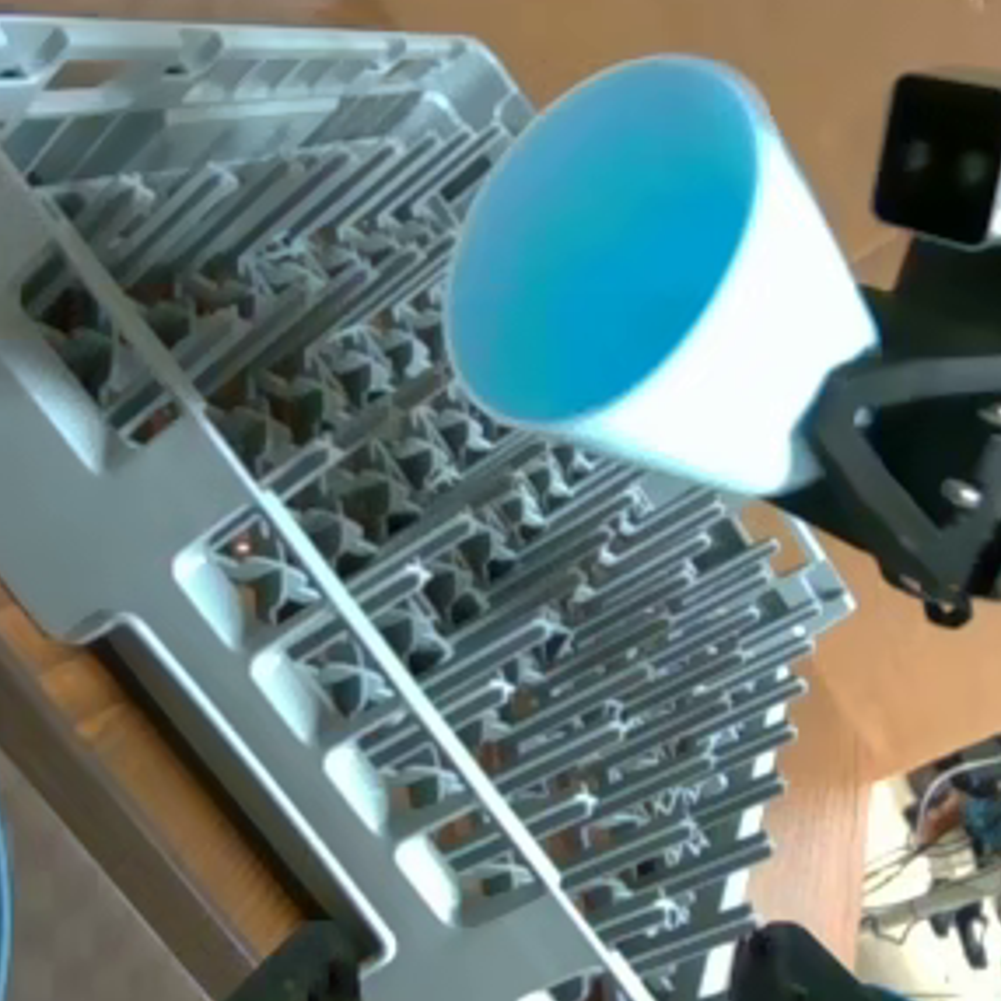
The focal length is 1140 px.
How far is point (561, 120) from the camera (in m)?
0.24
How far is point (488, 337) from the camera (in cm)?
24.0
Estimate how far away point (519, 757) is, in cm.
51.1
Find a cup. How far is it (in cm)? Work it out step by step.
Pixel: (659, 316)
Endpoints: (477, 203), (872, 322)
Span in pixels = √((872 − 477)² + (322 − 203)²) = 413 px
Real span ≈ 9.0 cm
Distance = focal length × real span ÷ span in pixels = 1140 × 9.0 ÷ 413 = 24.8 cm
